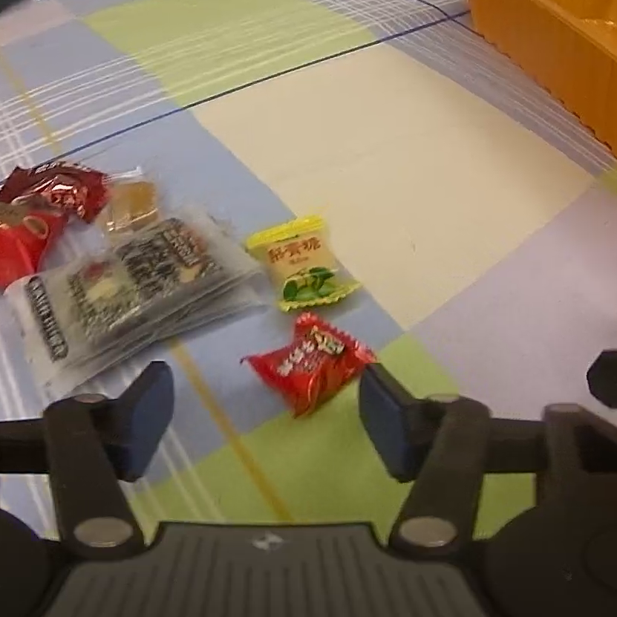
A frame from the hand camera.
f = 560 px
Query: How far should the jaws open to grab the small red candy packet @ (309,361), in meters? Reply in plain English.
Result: The physical width of the small red candy packet @ (309,361) comes out to 0.02 meters.
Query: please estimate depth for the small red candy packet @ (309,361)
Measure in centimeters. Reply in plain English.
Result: Seen from the camera, the small red candy packet @ (309,361) lies at a depth of 16 centimeters.
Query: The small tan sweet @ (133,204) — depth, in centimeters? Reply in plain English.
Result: In camera coordinates, the small tan sweet @ (133,204) has a depth of 23 centimeters.
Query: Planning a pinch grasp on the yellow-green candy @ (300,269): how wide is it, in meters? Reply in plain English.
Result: From the image, the width of the yellow-green candy @ (300,269) is estimated at 0.03 meters.
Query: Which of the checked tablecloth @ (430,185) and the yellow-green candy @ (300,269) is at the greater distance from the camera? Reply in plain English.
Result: Seen from the camera, of the checked tablecloth @ (430,185) and the yellow-green candy @ (300,269) the further one is the checked tablecloth.
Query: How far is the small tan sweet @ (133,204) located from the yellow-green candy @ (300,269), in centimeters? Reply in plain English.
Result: The direct distance between the small tan sweet @ (133,204) and the yellow-green candy @ (300,269) works out to 8 centimeters.
